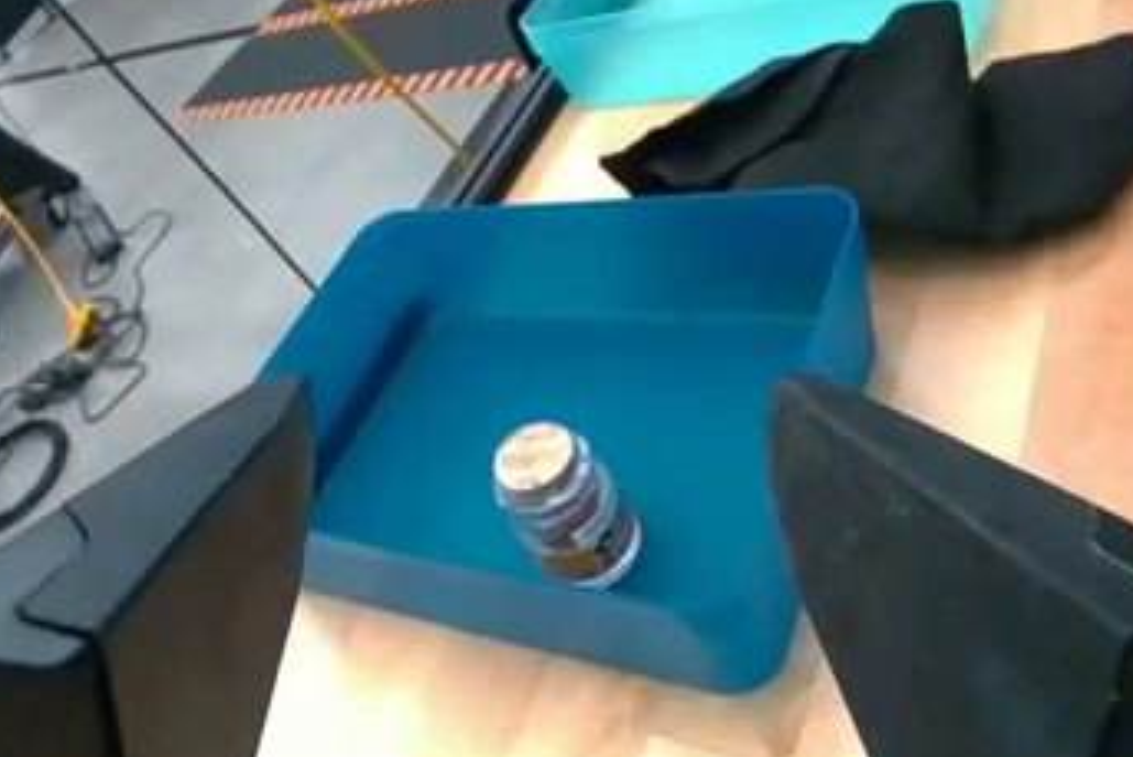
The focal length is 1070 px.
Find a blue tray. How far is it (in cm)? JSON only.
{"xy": [616, 318], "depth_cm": 51.5}
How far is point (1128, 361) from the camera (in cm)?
37.4
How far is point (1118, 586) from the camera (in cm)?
6.3
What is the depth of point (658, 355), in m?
0.49
